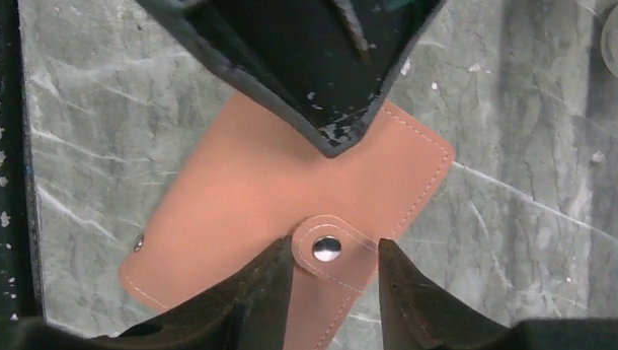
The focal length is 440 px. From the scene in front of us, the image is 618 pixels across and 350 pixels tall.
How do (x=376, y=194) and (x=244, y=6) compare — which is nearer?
(x=244, y=6)

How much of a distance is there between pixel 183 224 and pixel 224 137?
0.03m

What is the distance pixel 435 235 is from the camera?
0.593 feet

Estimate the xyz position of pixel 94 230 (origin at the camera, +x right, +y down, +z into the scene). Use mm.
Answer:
(-81, 21, 174)

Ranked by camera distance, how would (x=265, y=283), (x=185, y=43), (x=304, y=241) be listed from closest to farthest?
(x=185, y=43) → (x=265, y=283) → (x=304, y=241)

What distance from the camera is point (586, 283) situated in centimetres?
18.9

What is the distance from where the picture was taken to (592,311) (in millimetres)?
192

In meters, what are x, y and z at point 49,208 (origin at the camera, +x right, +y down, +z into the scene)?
(-0.096, 0.013, 0.172)

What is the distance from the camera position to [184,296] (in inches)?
6.17

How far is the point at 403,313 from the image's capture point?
81mm

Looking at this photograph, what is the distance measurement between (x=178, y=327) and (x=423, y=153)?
10.2 cm

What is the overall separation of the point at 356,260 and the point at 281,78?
0.269 feet

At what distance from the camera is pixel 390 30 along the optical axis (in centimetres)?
9.6

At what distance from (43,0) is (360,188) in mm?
124

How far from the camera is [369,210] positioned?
15.0cm

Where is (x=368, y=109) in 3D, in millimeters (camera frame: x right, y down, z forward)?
(16, -17, 117)

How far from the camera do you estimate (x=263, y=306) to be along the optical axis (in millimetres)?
102

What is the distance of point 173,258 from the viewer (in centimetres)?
15.5

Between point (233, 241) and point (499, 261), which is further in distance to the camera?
point (499, 261)

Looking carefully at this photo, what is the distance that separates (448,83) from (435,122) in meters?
0.02

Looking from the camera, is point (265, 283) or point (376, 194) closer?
point (265, 283)

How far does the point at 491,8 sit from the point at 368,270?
0.358 ft

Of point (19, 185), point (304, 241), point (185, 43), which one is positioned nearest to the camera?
point (185, 43)
